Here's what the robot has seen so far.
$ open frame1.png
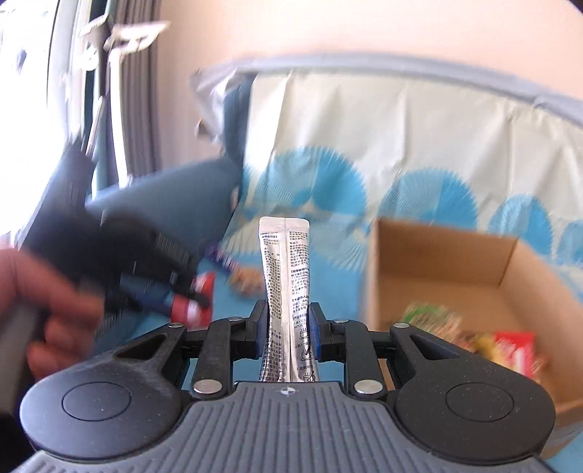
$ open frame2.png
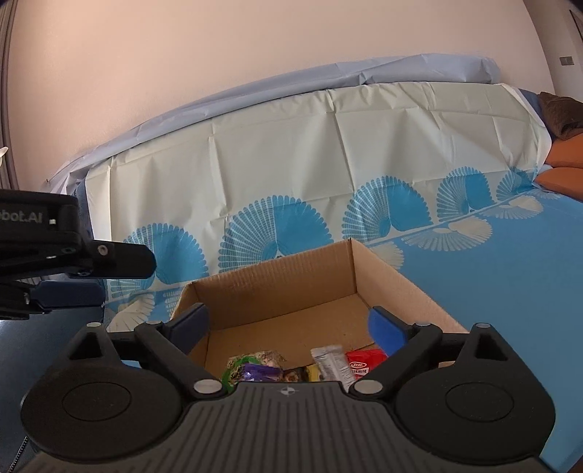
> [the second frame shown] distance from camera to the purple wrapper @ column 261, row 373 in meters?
Roughly 0.279 m from the viewpoint.
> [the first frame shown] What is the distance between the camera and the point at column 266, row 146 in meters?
The point at column 266, row 146 sits about 0.642 m away.
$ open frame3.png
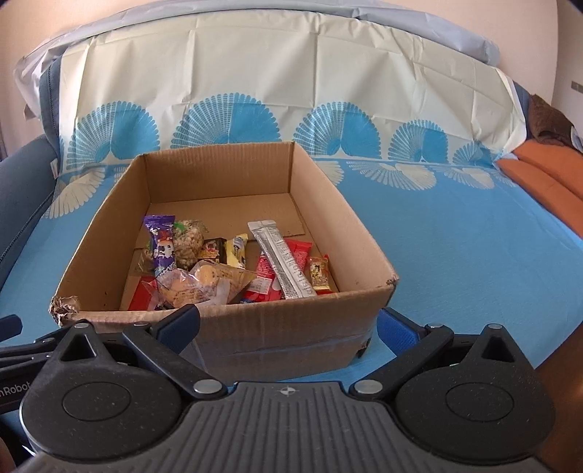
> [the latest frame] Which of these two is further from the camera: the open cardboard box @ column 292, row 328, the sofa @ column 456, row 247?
The sofa sits farther back.
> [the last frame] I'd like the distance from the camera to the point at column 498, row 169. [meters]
It's 0.840 m away.
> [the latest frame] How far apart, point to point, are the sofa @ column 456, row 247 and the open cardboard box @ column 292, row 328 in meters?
About 0.418 m.
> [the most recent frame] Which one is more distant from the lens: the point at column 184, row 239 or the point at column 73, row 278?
Looks like the point at column 184, row 239.
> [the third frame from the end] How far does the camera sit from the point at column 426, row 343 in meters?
Depth: 0.077 m.
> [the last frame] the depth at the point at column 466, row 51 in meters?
The depth is 0.664 m.
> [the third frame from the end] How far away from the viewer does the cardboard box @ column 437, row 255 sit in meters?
Close to 0.414 m.
